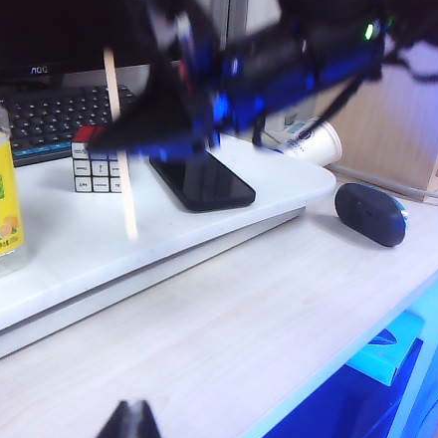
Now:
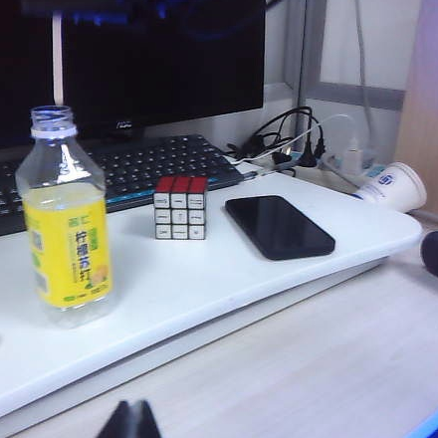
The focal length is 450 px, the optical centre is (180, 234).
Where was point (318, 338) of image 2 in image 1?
[237, 287]
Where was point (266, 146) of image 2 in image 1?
hidden
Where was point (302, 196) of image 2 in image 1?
[223, 149]
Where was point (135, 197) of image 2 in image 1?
[53, 149]
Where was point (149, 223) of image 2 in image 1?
[69, 176]
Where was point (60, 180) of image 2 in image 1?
out of view
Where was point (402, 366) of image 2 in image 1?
[314, 309]
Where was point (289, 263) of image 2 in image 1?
[210, 214]
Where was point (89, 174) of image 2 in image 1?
out of view
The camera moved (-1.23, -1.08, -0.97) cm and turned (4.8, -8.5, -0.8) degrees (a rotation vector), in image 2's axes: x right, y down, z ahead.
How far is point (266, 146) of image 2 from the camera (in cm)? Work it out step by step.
Match in image 1: hidden, so can't triangulate
Estimated depth ~ 90.3 cm
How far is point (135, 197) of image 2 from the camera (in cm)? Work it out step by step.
Match in image 1: (53, 149)
Lens distortion: small
With the camera's turn undone = (53, 149) rotated by (-4.8, 8.5, 0.8) degrees = (125, 188)
Parallax in x = 125 - 135 = -10 px
Pixels from centre = 125 - 180 = -55 px
Depth = (focal length * move right - pixels from centre * move ahead) / parallax = (450 * (-1.23) - (-55) * (-0.97)) / (-10) = (-553.5 - 53.35) / (-10) = -606.85 / (-10) = 60.7 cm
